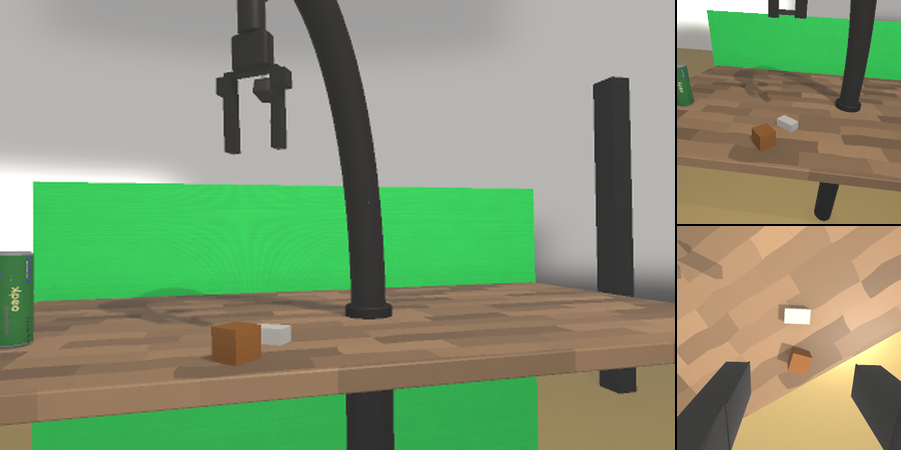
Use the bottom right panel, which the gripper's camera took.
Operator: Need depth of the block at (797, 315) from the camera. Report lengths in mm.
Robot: 346
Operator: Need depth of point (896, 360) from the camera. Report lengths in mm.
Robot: 1113
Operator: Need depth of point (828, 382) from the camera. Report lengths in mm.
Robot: 1140
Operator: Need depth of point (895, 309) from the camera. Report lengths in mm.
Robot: 373
